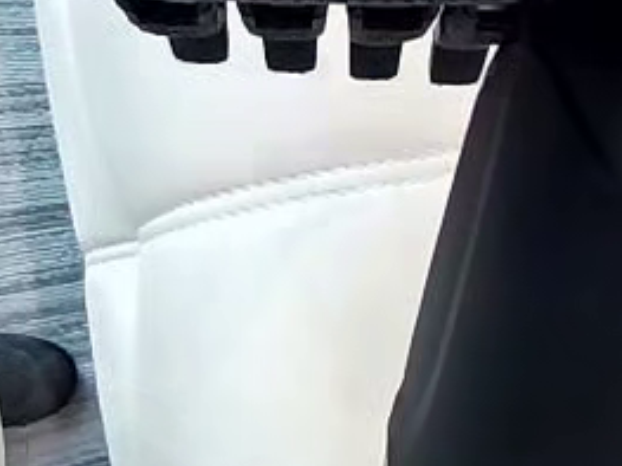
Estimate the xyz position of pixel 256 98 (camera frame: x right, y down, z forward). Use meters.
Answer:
(-0.021, -0.051, 0.262)

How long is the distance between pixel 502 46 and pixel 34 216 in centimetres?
58.7

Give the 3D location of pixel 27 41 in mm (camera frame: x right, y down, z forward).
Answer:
(-239, -163, 594)

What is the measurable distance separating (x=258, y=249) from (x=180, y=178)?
4.2cm

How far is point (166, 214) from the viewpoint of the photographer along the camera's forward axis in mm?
281

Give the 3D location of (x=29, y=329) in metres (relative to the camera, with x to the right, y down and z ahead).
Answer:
(-0.223, 0.074, 0.587)

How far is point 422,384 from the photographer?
66 mm

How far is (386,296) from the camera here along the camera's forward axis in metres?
0.263

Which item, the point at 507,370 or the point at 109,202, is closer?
the point at 507,370

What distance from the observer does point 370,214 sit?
264 millimetres

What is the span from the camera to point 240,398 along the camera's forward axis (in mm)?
268

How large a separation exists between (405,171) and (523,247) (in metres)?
0.218

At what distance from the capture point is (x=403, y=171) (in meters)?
0.268

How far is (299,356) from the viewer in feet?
0.857

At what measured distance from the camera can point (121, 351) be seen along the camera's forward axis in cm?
37.9

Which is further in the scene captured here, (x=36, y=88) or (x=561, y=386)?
(x=36, y=88)

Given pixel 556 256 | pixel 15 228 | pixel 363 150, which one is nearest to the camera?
pixel 556 256

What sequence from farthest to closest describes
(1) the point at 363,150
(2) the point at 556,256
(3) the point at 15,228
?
(3) the point at 15,228, (1) the point at 363,150, (2) the point at 556,256

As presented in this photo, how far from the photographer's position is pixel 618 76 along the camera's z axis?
4.5 cm

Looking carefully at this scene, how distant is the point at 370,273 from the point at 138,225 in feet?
0.333

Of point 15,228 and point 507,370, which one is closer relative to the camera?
point 507,370

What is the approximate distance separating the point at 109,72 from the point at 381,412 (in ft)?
0.572

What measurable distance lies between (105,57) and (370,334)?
15.8 cm
